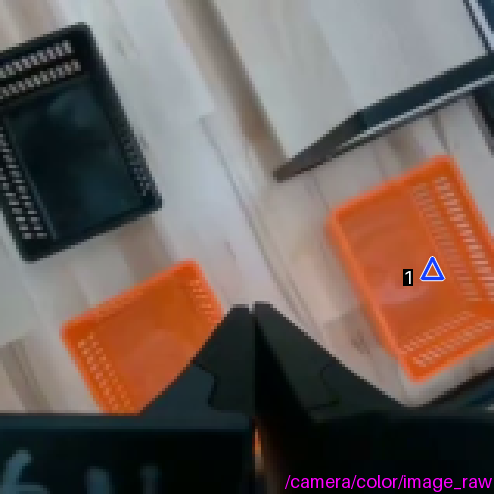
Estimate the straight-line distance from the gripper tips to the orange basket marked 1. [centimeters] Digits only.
35.3

